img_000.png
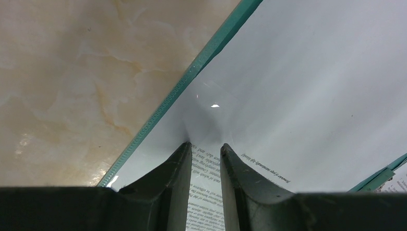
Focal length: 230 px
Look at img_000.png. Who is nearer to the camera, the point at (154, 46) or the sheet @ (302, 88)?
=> The point at (154, 46)
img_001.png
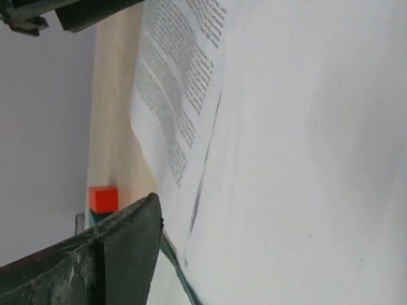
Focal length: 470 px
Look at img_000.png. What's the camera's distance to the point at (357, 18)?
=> 13.8 centimetres
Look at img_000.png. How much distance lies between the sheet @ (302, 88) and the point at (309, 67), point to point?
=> 1.5 centimetres
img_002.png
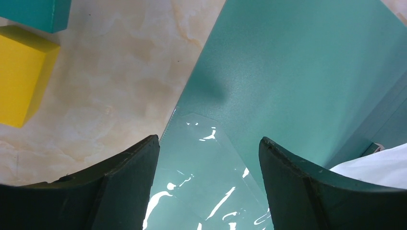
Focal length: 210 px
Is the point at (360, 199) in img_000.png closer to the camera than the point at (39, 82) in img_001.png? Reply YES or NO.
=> YES
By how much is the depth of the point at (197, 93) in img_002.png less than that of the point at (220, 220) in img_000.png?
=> 4.2 centimetres
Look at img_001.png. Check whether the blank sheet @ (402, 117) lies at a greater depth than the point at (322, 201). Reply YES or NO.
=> NO
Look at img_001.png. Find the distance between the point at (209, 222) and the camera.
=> 30.4 centimetres
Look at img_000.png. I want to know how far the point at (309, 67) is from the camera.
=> 14.7 centimetres
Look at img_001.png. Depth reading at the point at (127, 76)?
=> 50.4 centimetres
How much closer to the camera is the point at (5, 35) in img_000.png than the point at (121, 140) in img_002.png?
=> 7.9 centimetres
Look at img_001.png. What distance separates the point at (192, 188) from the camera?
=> 33.1 centimetres
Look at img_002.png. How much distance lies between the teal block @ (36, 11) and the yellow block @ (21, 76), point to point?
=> 3.5 centimetres
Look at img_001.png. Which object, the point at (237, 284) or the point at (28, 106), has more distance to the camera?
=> The point at (28, 106)
